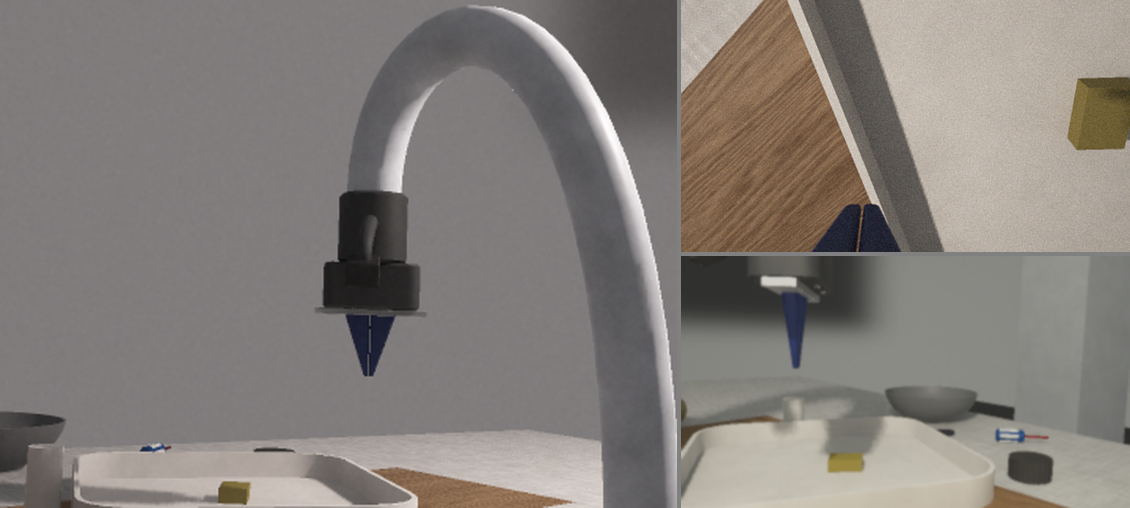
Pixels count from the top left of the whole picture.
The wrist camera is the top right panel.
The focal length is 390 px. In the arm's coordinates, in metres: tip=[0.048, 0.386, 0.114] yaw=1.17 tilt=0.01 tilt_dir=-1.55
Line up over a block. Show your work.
Block: pixel (1102, 112)
Where the gripper would land: (882, 60)
Gap right in the image ≈ 0.120 m
Gap up in the image ≈ -0.026 m
Image right, in the arm's axes = (cos(yaw), sin(yaw)) = (cos(1.17), sin(1.17)) = (0.390, 0.921)
Image up, in the arm's axes = (-sin(yaw), cos(yaw)) = (-0.921, 0.390)
Move = gap right × image right + gap up × image up = 0.120 × (0.390, 0.921) + (-0.026) × (-0.921, 0.390) = (0.071, 0.100) m
Goal = tip + move = (0.048, 0.386) + (0.071, 0.100) = (0.119, 0.486) m
Length of the move = √(0.071² + 0.100²) = 0.123 m
Lined up before moving (within 0.02 m)? 0.123 ≥ 0.02, so no
